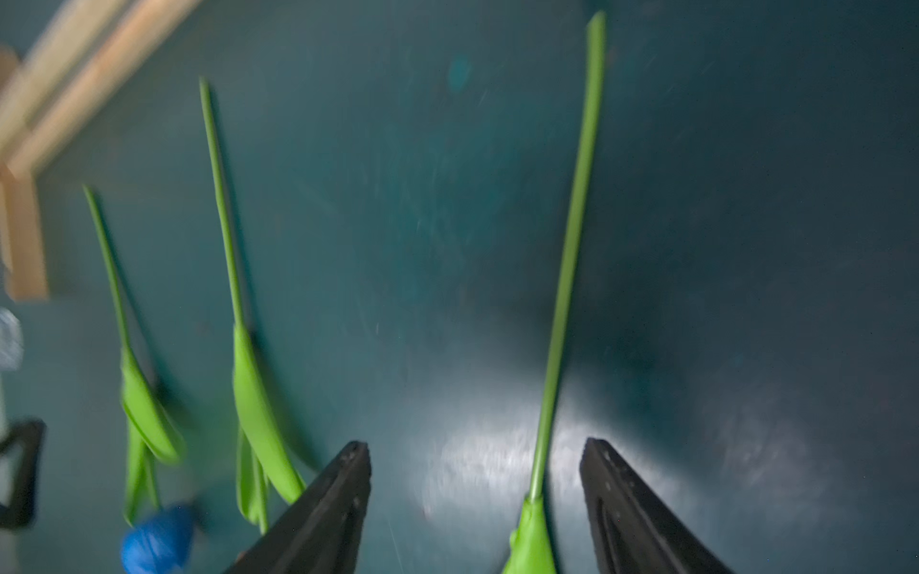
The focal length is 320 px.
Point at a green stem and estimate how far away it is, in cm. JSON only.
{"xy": [206, 88], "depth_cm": 23.2}
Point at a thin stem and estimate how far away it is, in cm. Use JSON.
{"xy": [91, 196], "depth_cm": 31.2}
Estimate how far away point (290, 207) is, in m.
0.199
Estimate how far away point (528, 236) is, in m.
0.138
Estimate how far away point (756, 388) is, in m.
0.107
